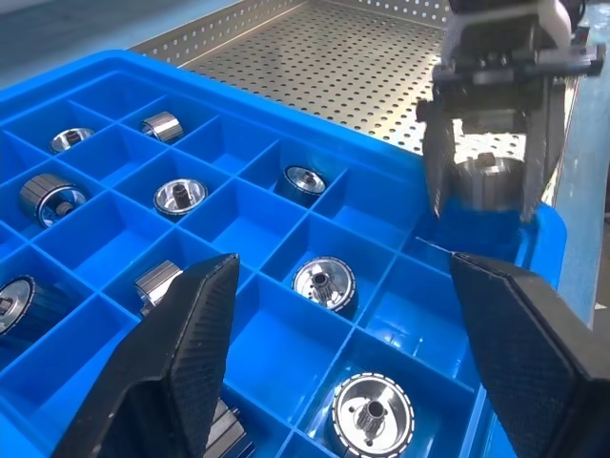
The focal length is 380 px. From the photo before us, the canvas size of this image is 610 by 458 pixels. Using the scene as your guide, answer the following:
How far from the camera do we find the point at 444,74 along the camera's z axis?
0.598 feet

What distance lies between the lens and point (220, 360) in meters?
0.08

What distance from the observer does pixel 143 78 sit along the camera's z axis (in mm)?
313

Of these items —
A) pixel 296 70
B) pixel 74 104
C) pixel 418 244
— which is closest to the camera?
pixel 418 244

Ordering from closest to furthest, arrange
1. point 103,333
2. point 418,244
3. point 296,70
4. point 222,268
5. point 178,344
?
point 178,344 → point 222,268 → point 103,333 → point 418,244 → point 296,70

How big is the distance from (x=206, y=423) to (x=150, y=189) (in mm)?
210

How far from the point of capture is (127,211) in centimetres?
22.9

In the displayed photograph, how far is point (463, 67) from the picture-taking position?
17.8 centimetres

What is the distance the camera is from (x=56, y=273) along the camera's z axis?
195 mm

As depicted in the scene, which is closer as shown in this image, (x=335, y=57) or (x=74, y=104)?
(x=74, y=104)

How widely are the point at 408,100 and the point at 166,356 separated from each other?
0.40 meters

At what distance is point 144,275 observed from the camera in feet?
0.65

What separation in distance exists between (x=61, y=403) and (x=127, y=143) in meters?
0.18

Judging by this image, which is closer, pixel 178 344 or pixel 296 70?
pixel 178 344

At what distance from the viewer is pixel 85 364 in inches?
7.32

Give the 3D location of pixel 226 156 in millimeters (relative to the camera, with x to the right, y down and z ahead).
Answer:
(-61, -63, 302)

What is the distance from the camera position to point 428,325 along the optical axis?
0.20m

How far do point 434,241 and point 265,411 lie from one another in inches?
5.98

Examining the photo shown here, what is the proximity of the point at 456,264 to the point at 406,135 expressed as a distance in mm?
287

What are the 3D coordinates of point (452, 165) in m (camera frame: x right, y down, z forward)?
(0.082, -0.037, 0.199)

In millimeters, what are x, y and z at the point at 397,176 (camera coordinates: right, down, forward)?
(59, -36, 228)

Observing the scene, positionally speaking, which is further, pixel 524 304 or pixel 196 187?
pixel 196 187

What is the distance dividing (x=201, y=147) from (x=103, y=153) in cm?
7.2
